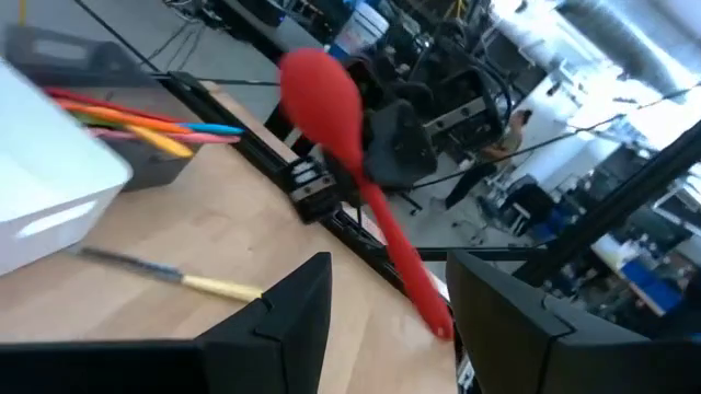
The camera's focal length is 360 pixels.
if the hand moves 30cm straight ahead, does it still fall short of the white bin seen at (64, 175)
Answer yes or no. no
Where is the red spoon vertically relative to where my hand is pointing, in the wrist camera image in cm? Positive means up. +3.6
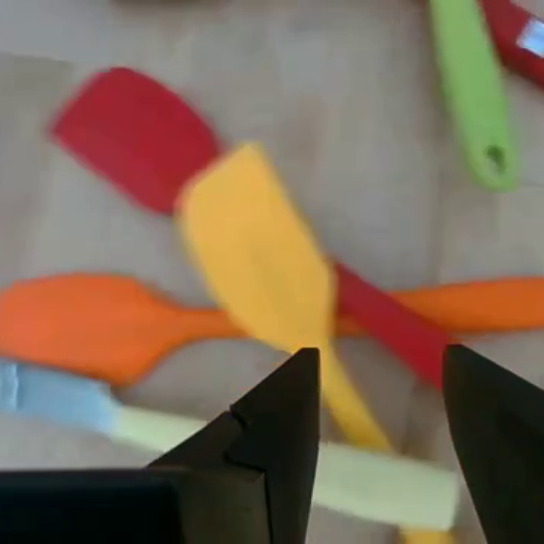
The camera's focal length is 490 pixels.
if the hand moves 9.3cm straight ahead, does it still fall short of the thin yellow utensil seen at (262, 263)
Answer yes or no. no
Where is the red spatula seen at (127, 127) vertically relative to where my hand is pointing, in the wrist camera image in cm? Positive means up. +4.7
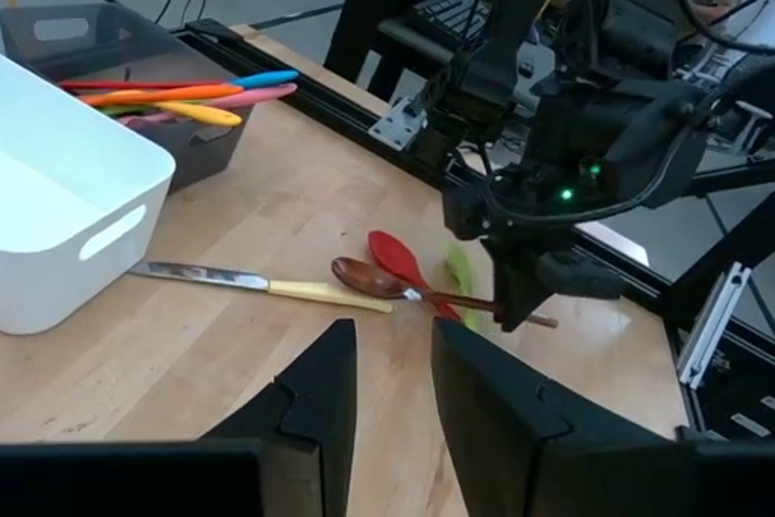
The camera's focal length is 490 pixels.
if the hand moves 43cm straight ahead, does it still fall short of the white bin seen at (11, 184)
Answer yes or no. no
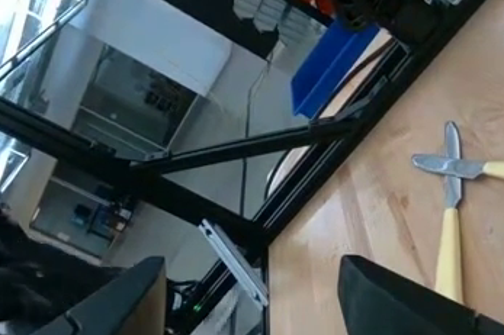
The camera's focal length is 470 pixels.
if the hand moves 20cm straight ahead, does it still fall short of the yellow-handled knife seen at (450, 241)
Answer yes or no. yes
